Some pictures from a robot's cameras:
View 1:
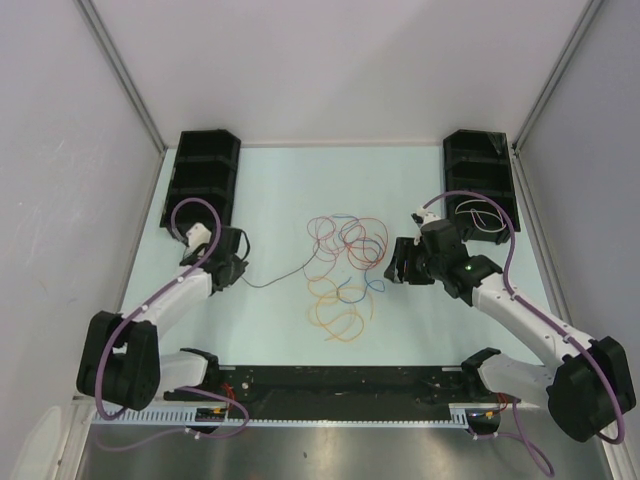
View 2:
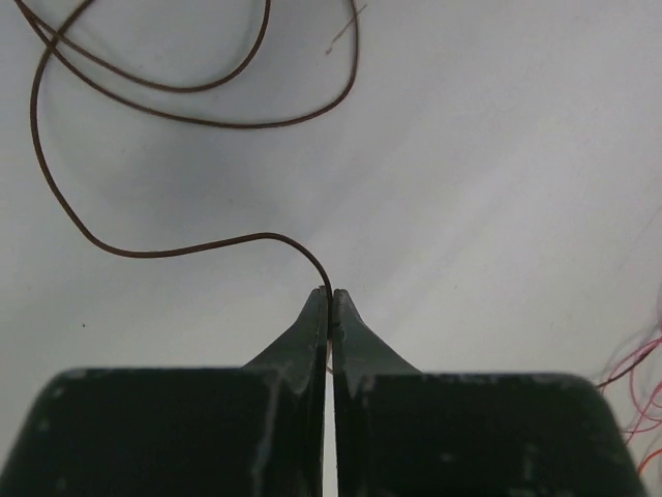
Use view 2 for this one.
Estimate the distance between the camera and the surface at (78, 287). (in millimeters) 158
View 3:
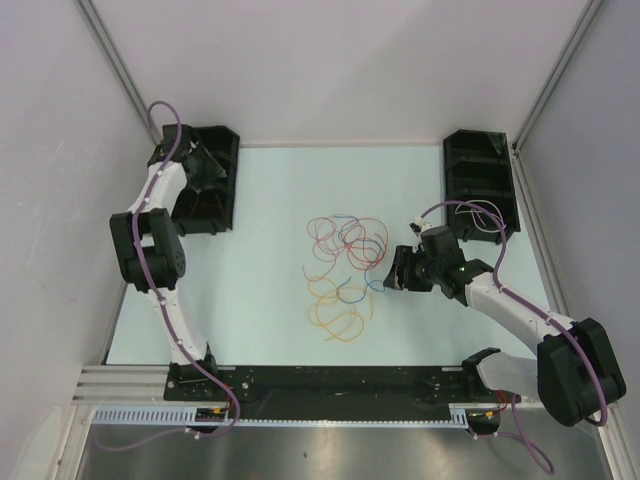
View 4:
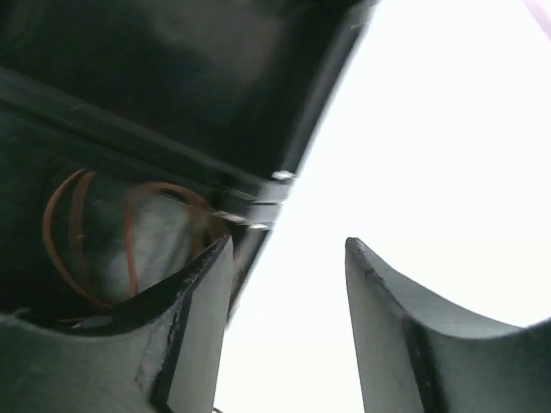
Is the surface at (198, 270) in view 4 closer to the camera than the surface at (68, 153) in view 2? yep
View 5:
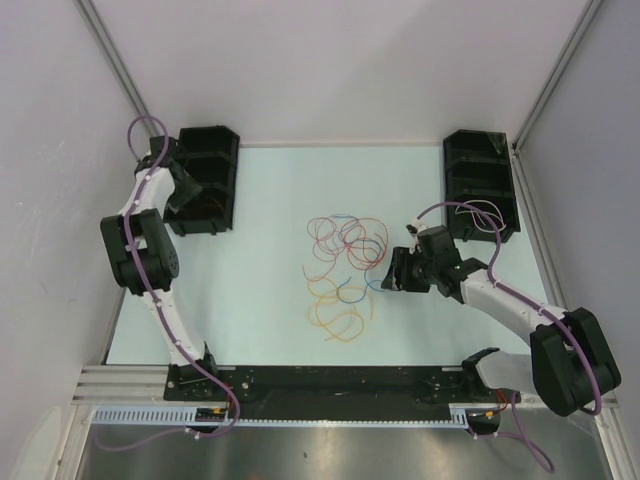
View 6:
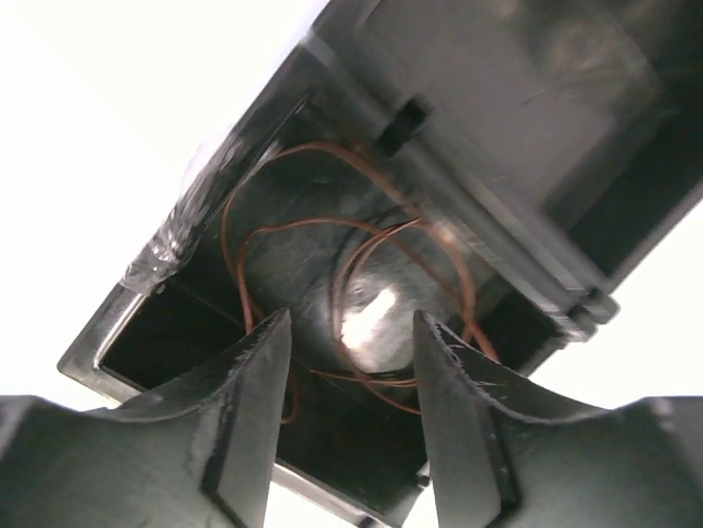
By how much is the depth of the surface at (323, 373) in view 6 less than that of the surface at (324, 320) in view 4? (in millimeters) 70
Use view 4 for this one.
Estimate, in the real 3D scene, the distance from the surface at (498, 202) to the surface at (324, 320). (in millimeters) 188
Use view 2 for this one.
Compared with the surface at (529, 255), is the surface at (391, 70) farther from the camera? nope
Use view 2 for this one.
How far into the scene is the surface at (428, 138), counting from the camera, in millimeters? 184
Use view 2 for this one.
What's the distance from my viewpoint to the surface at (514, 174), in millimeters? 202
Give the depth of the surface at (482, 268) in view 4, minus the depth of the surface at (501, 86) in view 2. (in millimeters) 169
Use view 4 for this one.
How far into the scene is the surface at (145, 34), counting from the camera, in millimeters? 199
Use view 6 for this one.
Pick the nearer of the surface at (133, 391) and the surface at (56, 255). surface at (133, 391)
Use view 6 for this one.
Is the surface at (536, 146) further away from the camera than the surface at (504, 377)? yep
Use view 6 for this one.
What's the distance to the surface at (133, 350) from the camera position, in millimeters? 150
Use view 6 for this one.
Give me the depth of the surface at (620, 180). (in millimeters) 216
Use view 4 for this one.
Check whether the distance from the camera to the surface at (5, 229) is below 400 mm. yep
